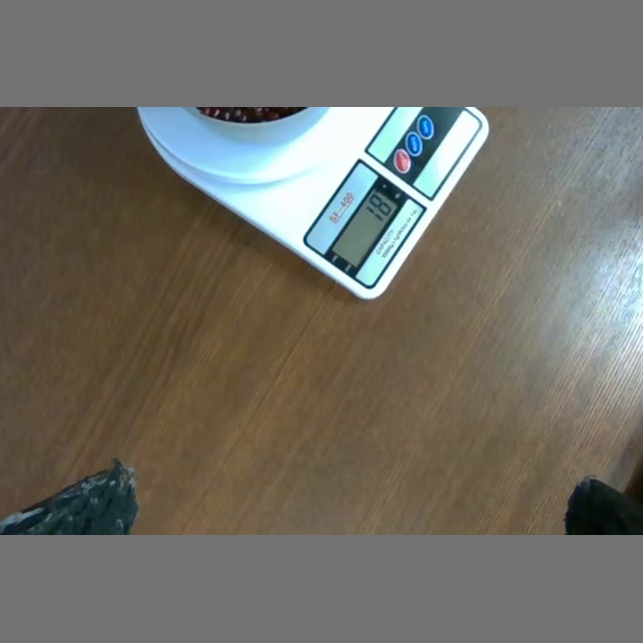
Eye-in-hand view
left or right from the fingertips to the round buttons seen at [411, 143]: right
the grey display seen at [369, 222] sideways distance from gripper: right: 7 millimetres
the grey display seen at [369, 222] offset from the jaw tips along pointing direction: 238 millimetres
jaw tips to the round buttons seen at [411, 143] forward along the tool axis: 266 millimetres
